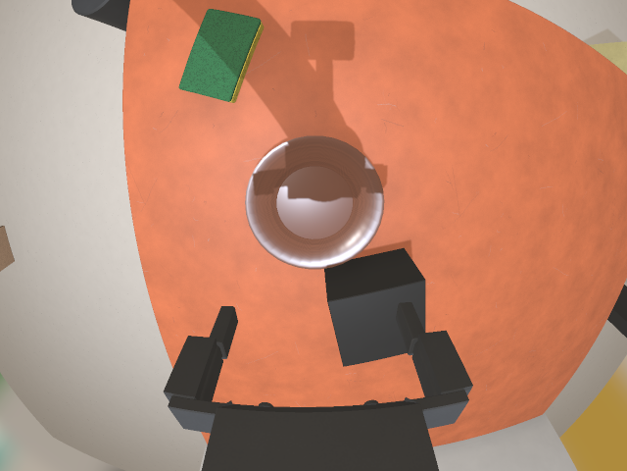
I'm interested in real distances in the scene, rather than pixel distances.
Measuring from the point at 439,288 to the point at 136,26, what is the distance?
1.652ft

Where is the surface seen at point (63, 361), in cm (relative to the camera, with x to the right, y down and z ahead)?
(-220.9, 111.1, 166.8)

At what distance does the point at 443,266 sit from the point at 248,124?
28.9cm

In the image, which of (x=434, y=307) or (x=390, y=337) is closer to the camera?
(x=390, y=337)

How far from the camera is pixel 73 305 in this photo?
1412mm

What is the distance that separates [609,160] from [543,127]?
0.19 metres

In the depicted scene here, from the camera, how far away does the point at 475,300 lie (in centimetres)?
36.7

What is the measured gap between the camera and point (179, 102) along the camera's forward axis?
0.26 metres

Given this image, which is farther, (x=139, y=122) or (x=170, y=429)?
(x=170, y=429)

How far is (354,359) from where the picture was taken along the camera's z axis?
301mm

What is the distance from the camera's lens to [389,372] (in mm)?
417

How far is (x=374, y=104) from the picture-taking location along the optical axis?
26.9 centimetres

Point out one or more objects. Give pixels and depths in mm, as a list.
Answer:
- plate (314,202): 305 mm
- sponge (221,55): 225 mm
- box (372,304): 271 mm

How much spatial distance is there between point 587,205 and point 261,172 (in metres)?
0.50

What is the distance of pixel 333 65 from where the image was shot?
254mm

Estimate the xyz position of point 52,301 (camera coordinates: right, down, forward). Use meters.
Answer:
(-1.870, 0.474, 1.410)

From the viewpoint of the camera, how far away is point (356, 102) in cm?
26.9

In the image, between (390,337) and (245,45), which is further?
(390,337)
